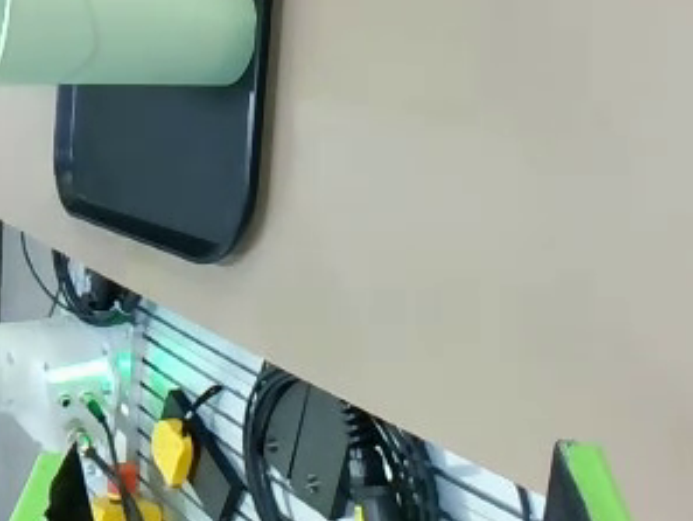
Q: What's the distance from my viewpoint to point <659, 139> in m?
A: ~0.298 metres
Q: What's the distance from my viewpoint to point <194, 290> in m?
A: ~0.567 metres
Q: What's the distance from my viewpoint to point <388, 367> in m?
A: ~0.420 metres
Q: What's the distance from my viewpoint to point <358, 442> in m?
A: ~0.638 metres
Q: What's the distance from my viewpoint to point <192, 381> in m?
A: ~0.875 metres
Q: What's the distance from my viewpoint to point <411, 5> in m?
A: ~0.396 metres
